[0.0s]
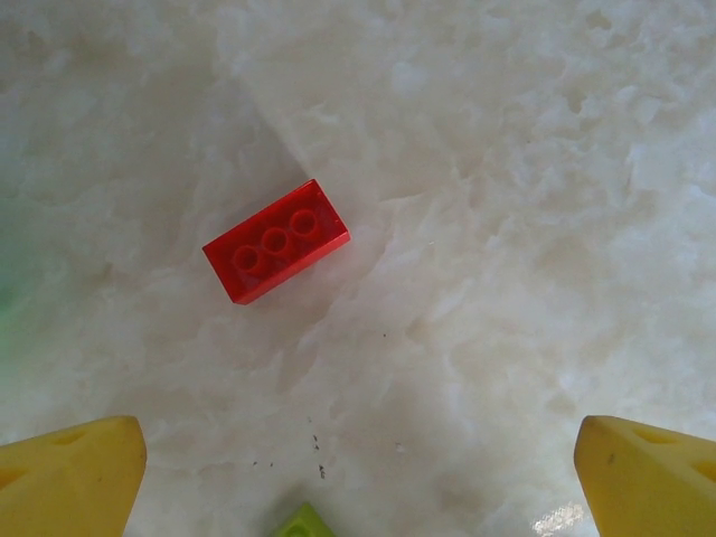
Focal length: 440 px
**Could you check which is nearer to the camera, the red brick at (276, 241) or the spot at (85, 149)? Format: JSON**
{"estimate": "red brick at (276, 241)"}

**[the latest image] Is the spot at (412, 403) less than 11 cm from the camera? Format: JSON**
{"estimate": false}

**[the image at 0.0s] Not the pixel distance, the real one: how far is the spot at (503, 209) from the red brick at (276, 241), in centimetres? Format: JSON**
{"estimate_cm": 11.7}

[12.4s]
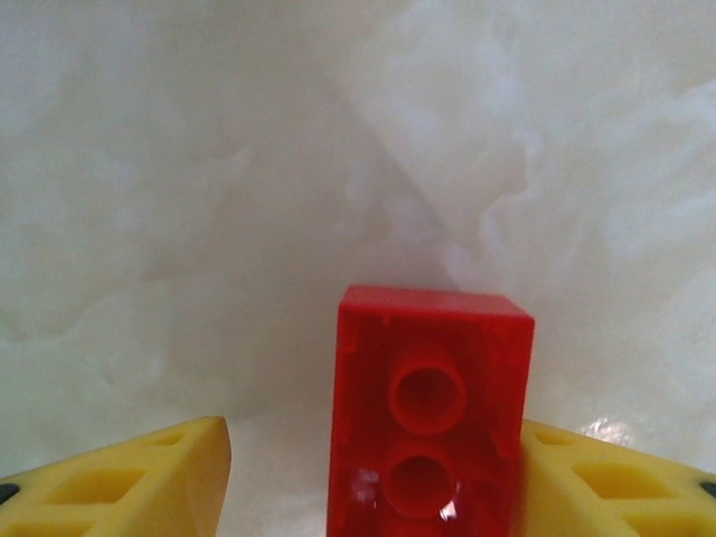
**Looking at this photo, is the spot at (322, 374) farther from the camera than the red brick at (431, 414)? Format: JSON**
{"estimate": true}

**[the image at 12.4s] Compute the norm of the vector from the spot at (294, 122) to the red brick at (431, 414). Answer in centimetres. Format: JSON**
{"estimate_cm": 6.2}

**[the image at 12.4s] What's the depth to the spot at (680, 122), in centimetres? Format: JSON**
{"estimate_cm": 8.6}

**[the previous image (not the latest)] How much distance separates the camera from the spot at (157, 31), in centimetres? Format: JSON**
{"estimate_cm": 25.3}

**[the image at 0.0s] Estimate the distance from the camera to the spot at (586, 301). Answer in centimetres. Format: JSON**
{"estimate_cm": 22.0}

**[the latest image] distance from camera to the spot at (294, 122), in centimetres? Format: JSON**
{"estimate_cm": 9.0}

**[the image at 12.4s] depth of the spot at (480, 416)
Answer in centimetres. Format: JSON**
{"estimate_cm": 7.6}

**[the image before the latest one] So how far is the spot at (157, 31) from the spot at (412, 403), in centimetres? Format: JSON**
{"estimate_cm": 25.2}

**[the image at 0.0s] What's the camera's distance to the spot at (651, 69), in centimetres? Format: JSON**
{"estimate_cm": 23.4}

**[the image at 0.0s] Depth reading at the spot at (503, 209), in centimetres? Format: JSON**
{"estimate_cm": 22.8}

